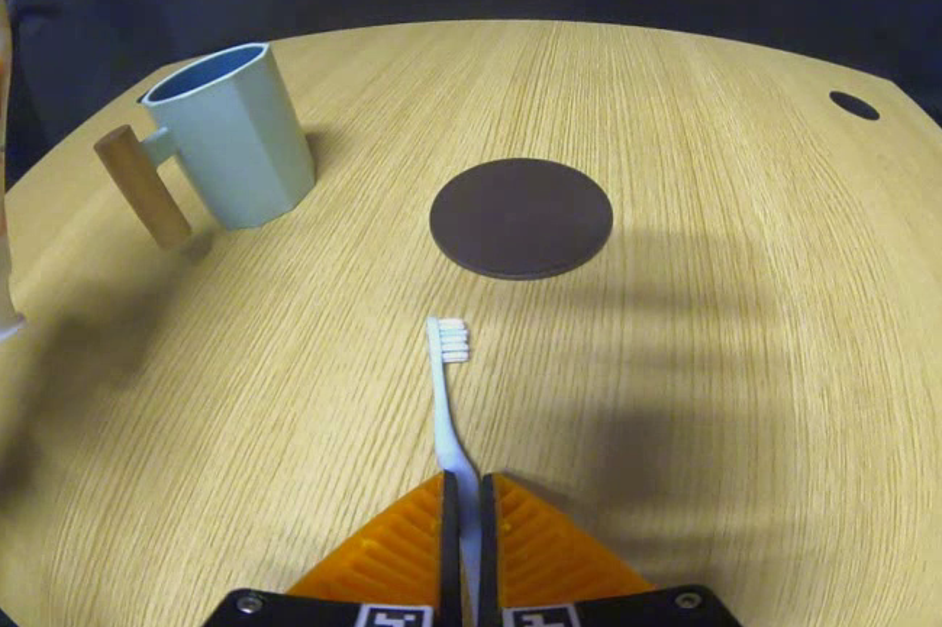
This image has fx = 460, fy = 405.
If you stretched a string from the cup at x=231, y=133 straight to the wooden table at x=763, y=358, how long would it be in meters?
Roughly 0.247 m.
Which is nearer to the camera, would you say: the wooden table or the cup?
The wooden table sits closer.
I'm curious how wide the coaster is. (Unit: meters)
Looks like 0.084 m.
The coaster or the white toothbrush: which one is nearer the camera?
The white toothbrush is closer.
